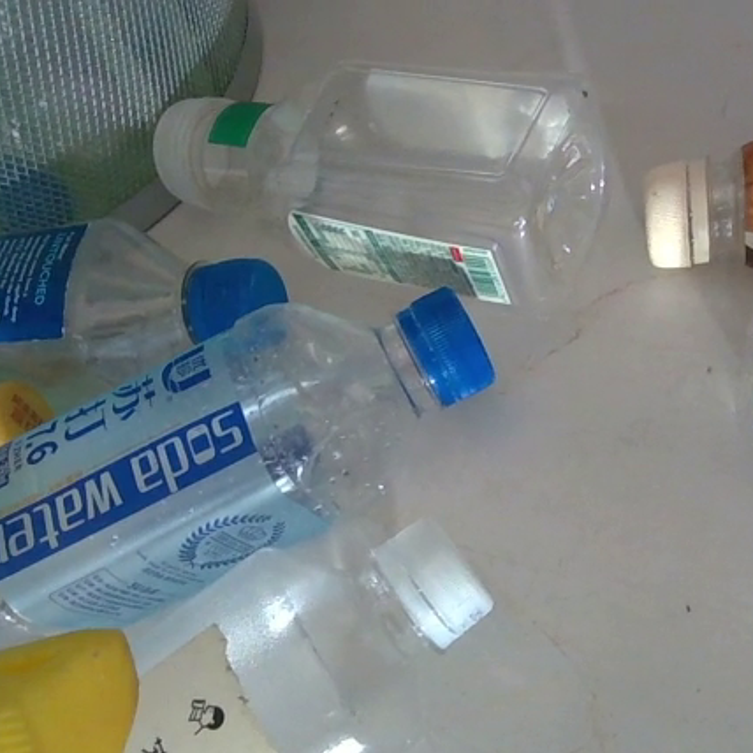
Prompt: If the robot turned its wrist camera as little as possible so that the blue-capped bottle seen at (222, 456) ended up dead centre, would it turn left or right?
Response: Left.

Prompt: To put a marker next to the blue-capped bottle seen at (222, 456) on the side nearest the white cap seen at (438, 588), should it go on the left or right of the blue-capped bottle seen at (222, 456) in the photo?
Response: Right.

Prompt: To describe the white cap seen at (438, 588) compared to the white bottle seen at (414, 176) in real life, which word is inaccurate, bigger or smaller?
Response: Bigger.

